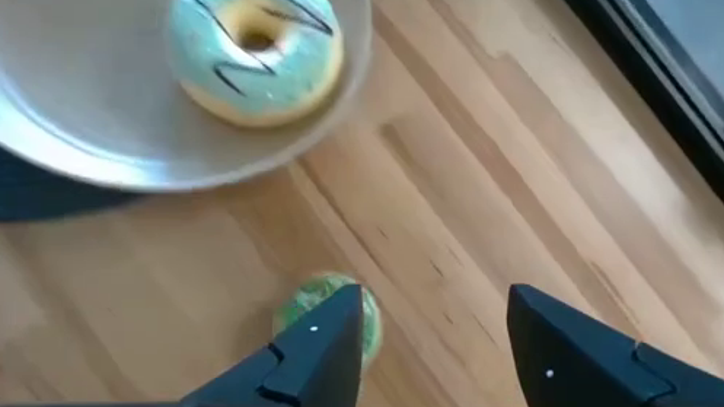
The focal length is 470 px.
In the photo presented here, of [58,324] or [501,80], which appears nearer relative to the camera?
[58,324]

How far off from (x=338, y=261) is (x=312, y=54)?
10.5 centimetres

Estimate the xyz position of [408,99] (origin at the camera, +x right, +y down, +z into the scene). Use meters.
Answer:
(0.029, -0.062, 0.285)

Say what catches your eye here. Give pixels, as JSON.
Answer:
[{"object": "tiny green ring", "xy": [306, 298]}]

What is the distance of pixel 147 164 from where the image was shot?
223 mm

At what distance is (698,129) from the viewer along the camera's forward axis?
319 mm

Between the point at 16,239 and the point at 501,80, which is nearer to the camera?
the point at 16,239

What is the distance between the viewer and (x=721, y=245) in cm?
31.3

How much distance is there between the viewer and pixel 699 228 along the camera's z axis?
1.026 feet

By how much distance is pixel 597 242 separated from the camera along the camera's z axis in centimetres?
29.0

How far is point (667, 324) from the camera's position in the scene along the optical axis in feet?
0.939

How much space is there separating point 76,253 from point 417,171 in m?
0.176

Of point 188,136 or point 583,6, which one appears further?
point 583,6

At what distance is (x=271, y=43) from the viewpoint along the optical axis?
0.787ft

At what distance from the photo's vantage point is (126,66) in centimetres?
24.6

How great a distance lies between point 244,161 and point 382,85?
10.3 cm

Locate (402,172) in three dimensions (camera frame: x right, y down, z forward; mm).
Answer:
(24, -17, 272)

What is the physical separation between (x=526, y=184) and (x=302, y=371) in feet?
0.826
